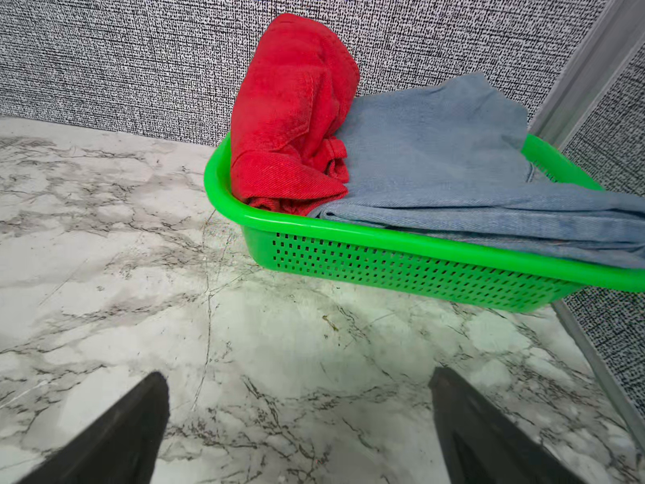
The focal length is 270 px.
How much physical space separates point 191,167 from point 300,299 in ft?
0.92

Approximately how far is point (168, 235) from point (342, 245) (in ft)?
0.69

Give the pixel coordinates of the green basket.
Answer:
(404, 255)

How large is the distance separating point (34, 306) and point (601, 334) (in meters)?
0.58

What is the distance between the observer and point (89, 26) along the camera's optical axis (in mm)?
369

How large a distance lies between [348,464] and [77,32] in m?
0.61

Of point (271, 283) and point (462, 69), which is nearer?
point (271, 283)

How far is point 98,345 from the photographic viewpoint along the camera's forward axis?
0.21 metres

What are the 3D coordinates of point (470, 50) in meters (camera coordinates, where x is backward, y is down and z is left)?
(-0.387, -0.248, -0.202)

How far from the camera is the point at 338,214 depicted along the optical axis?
203 mm

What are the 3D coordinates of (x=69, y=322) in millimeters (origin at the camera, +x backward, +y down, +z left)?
(-217, 65, 219)

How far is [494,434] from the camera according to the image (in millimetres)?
73

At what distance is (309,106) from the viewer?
24.5 centimetres

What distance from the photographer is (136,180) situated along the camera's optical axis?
364 millimetres

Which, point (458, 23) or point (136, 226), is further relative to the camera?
point (458, 23)

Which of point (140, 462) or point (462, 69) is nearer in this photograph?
point (140, 462)

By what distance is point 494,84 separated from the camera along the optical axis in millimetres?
413

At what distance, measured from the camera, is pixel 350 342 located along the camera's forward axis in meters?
0.24
